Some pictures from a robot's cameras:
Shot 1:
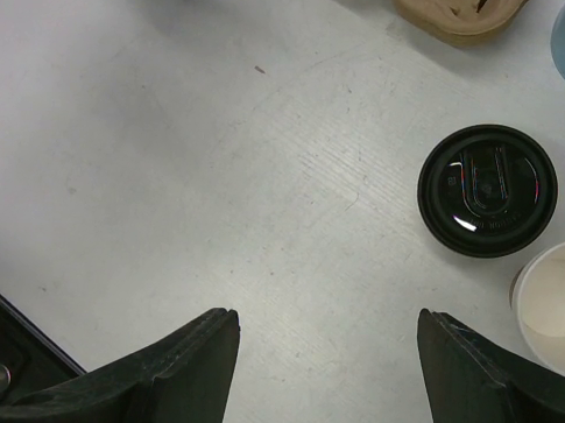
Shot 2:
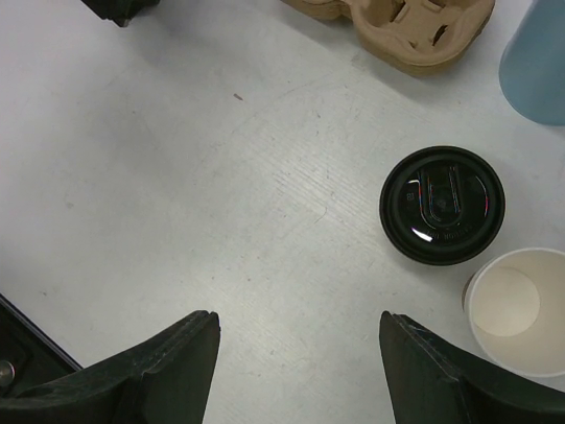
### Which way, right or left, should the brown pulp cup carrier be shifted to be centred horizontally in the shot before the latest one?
left

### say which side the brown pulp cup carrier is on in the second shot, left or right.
right

